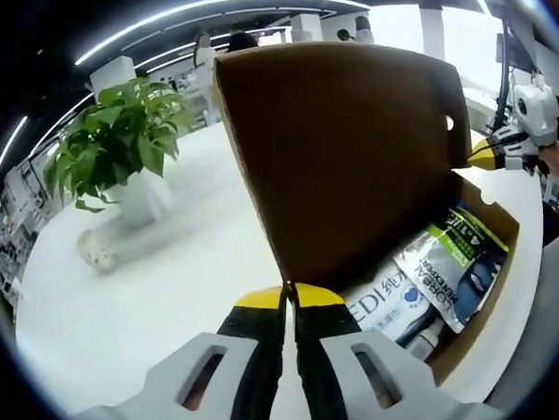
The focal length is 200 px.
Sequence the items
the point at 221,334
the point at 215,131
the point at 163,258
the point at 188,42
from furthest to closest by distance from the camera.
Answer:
the point at 188,42, the point at 215,131, the point at 163,258, the point at 221,334

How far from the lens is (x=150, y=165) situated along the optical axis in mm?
252

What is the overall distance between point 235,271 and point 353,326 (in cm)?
23.4

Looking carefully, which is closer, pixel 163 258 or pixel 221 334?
pixel 221 334

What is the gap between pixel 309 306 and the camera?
0.09m

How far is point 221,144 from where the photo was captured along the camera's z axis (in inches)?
25.17

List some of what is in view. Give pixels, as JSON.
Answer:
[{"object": "brown cardboard shoe box lid", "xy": [351, 161]}]

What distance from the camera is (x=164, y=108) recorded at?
34.1cm

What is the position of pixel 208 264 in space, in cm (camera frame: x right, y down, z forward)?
(-11.2, 8.7, 29.3)

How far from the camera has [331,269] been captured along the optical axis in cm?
16.8

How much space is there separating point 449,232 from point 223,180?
17.90 inches

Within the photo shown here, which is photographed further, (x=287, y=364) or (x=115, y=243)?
(x=115, y=243)

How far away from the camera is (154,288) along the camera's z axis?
0.27 meters

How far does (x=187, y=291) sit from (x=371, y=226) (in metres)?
0.27

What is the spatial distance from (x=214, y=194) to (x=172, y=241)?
14.1 cm

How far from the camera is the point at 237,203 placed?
1.280ft

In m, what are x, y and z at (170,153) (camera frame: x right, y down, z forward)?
(-0.219, -0.109, 0.343)

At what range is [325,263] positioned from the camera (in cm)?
16.2
